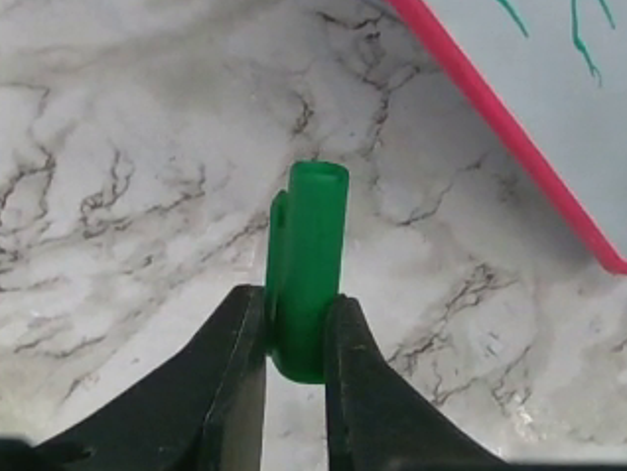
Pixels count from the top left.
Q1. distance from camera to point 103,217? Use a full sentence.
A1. Seen from the camera, point 103,217 lies at a depth of 28.3 centimetres.

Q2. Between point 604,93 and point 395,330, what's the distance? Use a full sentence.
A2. Point 604,93 and point 395,330 are 11.9 centimetres apart.

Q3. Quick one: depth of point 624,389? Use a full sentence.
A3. Point 624,389 has a depth from the camera of 32.1 centimetres.

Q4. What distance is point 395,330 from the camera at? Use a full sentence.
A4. In this image, the depth of point 395,330 is roughly 30.1 centimetres.

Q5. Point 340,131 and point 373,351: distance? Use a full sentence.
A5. As the crow flies, point 340,131 to point 373,351 is 21.4 centimetres.

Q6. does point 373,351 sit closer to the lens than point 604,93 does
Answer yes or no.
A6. yes

